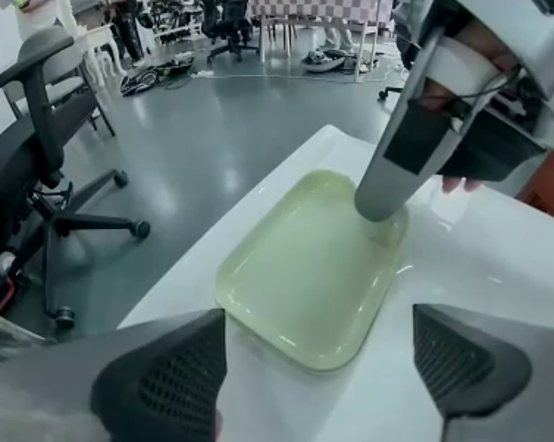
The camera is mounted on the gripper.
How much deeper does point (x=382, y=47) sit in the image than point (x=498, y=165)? 218.4 cm.
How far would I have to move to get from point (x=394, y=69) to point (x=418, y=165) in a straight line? 245.2 cm.
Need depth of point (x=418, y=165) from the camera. 8.9 cm.
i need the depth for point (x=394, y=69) 170.9 cm.
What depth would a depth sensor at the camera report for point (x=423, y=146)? 8.3 cm.
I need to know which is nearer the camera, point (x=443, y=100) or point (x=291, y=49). Point (x=443, y=100).
